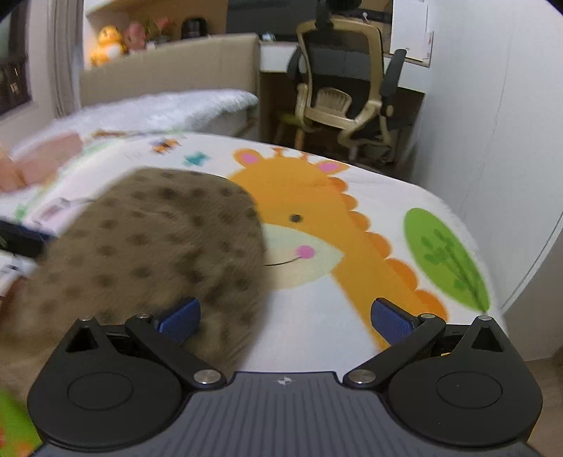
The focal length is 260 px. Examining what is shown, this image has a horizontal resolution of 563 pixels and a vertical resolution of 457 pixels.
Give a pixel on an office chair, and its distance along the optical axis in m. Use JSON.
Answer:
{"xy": [348, 88], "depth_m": 1.033}

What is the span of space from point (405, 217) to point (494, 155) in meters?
0.554

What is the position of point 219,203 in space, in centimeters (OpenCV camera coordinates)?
(-5.5, -3.0, 21.7)

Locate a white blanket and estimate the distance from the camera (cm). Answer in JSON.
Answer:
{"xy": [158, 109], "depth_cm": 85.0}

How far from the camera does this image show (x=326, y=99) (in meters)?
1.069

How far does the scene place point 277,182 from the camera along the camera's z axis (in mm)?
330

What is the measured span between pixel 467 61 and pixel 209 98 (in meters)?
1.052

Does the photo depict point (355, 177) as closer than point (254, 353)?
No

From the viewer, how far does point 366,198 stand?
0.311m

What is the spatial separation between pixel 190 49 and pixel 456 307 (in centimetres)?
157.1

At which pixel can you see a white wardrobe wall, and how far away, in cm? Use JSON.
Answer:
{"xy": [493, 123], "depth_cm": 51.6}

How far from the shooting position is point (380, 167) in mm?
1476

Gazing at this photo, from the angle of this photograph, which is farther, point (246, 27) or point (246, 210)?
point (246, 27)

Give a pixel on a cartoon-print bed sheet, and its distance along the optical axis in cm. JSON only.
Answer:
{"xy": [316, 302], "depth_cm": 19.2}

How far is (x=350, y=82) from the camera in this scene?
1087 mm

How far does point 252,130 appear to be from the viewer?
1329 mm

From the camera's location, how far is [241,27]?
126.3 cm

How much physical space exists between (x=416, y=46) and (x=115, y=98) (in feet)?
6.166

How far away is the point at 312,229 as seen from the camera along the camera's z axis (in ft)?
0.857

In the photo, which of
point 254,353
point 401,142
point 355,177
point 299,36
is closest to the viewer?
point 254,353

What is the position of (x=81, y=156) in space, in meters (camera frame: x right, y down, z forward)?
(-0.494, -0.201, 0.470)
